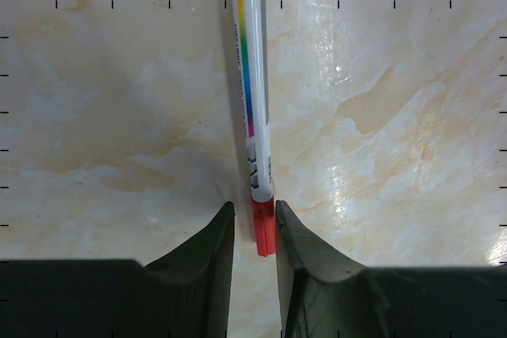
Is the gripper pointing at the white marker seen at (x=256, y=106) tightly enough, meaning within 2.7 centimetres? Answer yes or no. no
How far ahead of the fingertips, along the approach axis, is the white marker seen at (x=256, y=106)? approximately 1.4 centimetres
